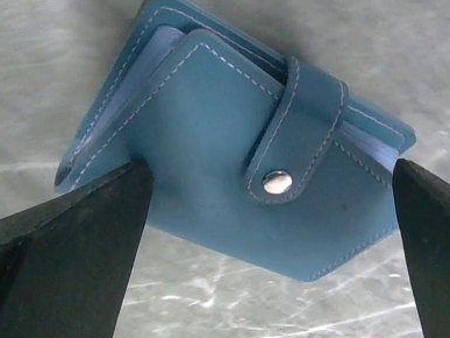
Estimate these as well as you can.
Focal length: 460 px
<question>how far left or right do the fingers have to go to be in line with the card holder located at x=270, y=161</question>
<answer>0.7 cm left.</answer>
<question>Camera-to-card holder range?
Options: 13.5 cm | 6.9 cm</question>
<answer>13.5 cm</answer>
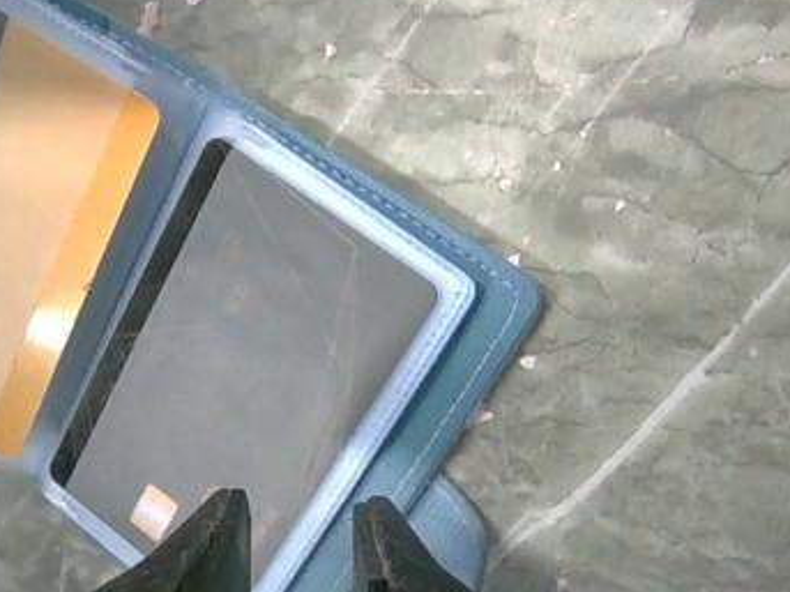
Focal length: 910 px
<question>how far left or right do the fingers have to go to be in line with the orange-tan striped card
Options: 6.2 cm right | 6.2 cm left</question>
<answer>6.2 cm left</answer>
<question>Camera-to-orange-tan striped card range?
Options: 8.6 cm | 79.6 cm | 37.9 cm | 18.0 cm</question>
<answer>18.0 cm</answer>
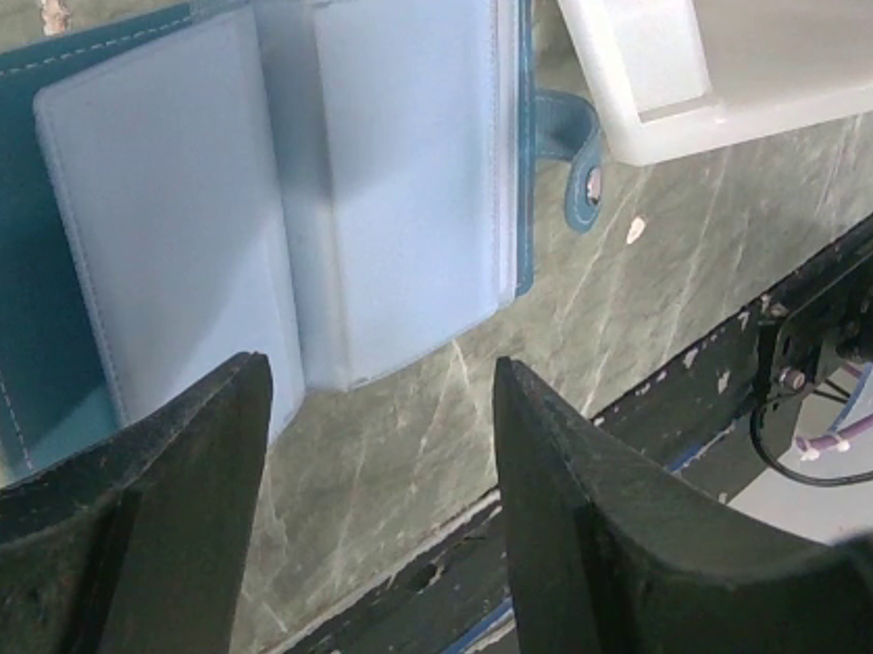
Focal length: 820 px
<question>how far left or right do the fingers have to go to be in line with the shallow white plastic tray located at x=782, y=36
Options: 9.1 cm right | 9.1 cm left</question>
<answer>9.1 cm right</answer>
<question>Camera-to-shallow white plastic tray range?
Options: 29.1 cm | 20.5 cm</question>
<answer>20.5 cm</answer>
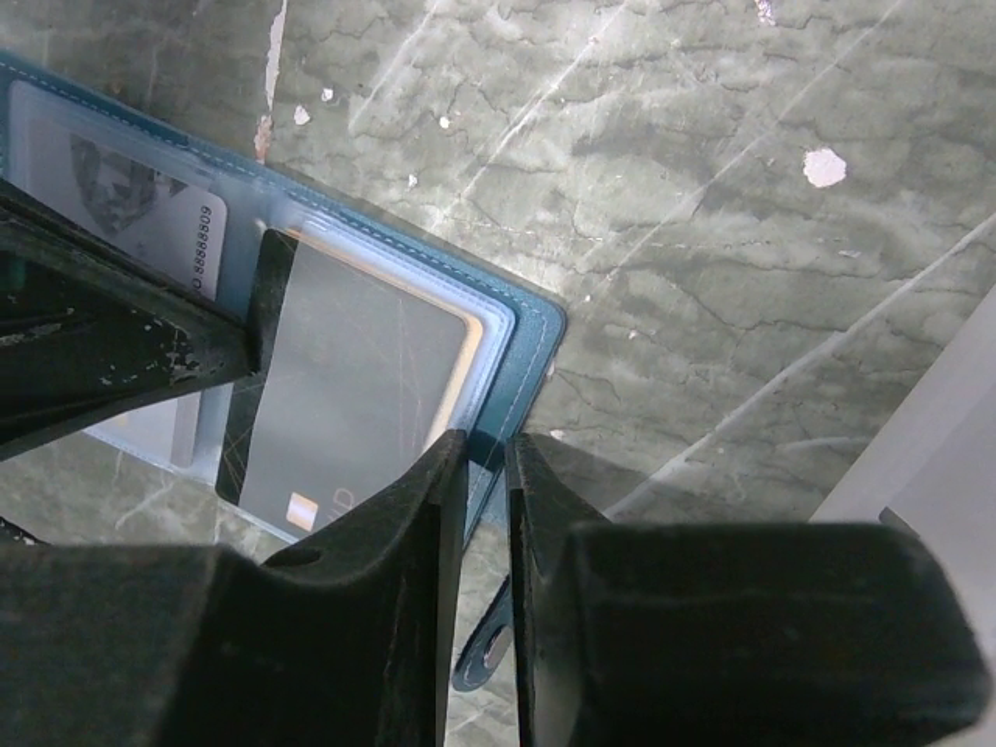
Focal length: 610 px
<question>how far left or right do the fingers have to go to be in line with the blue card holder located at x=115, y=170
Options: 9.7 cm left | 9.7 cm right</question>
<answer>9.7 cm left</answer>
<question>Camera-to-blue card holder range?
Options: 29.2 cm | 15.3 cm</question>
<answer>15.3 cm</answer>
